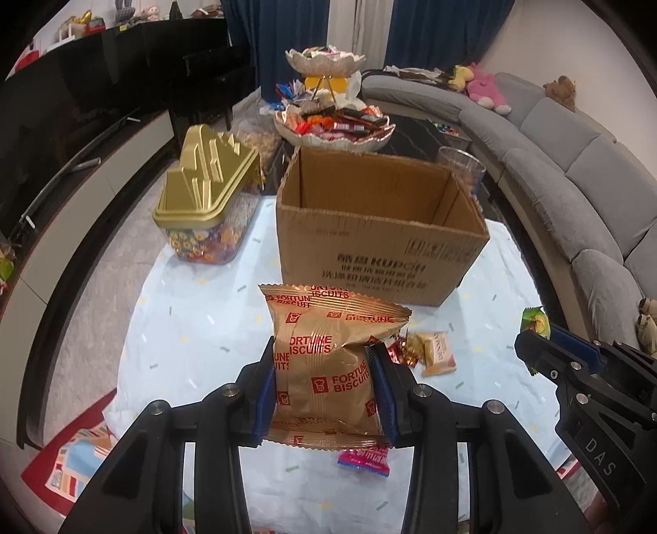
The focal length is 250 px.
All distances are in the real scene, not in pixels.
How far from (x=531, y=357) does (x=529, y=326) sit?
19 millimetres

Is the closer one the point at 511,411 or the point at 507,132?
the point at 511,411

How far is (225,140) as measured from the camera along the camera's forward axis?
33.7 centimetres

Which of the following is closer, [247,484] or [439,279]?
[247,484]

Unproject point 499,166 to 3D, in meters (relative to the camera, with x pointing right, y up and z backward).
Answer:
(0.969, 0.628, -1.054)

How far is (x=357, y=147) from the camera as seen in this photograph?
1.478 ft

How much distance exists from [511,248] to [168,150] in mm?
1809

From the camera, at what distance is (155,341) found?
0.961ft

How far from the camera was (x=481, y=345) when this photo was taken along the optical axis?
12.34 inches

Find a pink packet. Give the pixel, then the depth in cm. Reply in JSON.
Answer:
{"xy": [366, 458], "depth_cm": 21.1}

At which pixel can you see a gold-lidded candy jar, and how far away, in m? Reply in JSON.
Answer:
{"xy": [205, 206], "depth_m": 0.300}

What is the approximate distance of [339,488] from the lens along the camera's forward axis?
0.677 ft

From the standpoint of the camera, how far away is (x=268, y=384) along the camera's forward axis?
0.268 ft

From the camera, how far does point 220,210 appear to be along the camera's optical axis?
0.31 m

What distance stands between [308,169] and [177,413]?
0.34 meters

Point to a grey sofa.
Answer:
(575, 173)

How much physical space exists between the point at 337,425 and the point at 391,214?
361 millimetres

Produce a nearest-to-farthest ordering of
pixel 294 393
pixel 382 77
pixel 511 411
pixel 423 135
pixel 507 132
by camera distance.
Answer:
pixel 294 393
pixel 511 411
pixel 423 135
pixel 507 132
pixel 382 77

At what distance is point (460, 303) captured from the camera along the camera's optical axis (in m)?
0.35

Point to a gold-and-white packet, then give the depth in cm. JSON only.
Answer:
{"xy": [437, 353], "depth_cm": 28.2}

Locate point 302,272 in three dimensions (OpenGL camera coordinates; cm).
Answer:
(-2.9, 0.8, -31.0)
